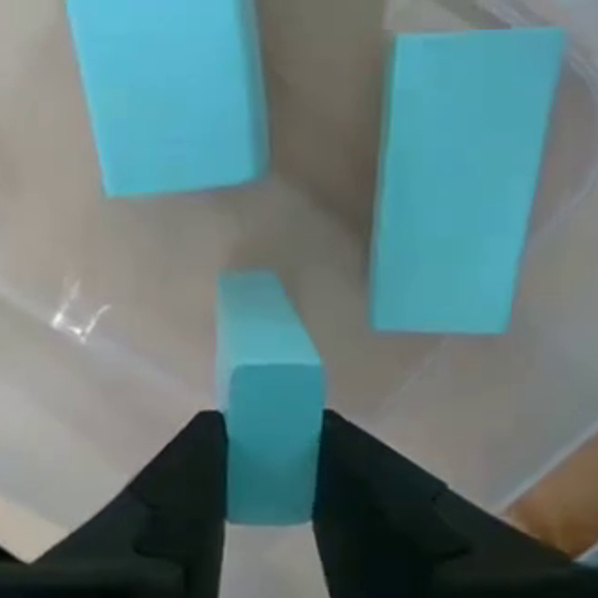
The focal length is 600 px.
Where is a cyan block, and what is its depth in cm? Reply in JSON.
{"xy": [272, 379], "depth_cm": 9.2}
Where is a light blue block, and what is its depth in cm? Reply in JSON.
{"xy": [471, 80], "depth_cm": 10.2}
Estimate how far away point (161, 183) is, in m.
0.109
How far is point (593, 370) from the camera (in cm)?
14.7
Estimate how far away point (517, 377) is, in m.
0.152
